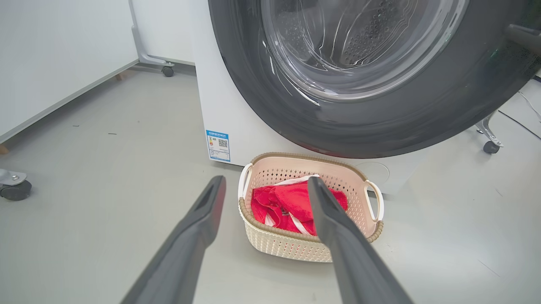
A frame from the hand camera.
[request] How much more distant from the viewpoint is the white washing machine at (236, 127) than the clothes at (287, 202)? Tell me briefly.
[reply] Roughly 7.2cm.
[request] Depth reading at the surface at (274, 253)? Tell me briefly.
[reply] Somewhere near 43.8cm.
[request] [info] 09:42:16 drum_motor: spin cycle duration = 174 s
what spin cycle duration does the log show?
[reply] 174 s
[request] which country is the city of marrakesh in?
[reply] marrakesh is in morocco.
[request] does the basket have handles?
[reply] yes, white ones
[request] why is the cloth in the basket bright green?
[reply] it isn't green, it's mostly red
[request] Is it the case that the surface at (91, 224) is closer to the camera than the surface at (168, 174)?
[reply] yes
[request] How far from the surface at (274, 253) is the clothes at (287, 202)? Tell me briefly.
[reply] 11.1cm
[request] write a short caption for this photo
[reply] a gripper reaches toward a small laundry basket in front of an open washing machine.
